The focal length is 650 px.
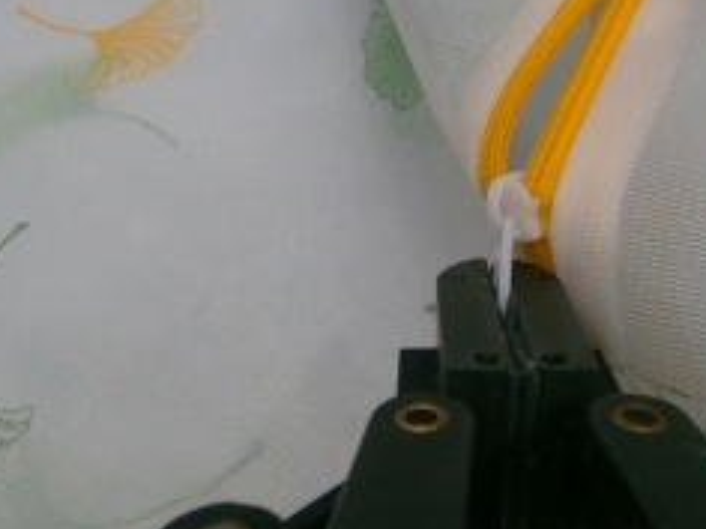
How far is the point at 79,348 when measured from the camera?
14.2cm

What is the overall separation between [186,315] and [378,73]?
0.309 feet

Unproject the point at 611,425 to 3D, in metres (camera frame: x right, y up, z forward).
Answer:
(0.027, -0.017, 0.064)

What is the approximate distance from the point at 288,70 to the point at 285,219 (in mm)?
60

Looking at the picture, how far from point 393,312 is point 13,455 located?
0.077 metres

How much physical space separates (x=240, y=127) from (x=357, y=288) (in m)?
0.065

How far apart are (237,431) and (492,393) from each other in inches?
2.66

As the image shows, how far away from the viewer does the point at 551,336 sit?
0.077 meters

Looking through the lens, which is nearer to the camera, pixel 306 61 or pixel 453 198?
pixel 453 198

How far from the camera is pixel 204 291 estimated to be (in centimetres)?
14.8

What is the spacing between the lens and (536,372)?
7.2cm

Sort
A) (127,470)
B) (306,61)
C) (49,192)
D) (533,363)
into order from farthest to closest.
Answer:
1. (306,61)
2. (49,192)
3. (127,470)
4. (533,363)

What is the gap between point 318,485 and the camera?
118 millimetres

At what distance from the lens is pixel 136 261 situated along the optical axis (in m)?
0.155

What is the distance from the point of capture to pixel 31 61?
8.20 inches

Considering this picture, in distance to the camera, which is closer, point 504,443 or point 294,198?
point 504,443

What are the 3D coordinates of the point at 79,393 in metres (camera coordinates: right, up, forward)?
(-0.054, -0.026, 0.135)

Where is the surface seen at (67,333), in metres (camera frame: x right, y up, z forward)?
(-0.060, -0.015, 0.144)

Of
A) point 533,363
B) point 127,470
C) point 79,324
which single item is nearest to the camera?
point 533,363

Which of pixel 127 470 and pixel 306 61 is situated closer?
pixel 127 470

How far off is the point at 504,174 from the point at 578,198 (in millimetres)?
12

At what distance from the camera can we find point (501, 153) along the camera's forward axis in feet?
0.320

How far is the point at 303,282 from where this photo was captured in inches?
5.80
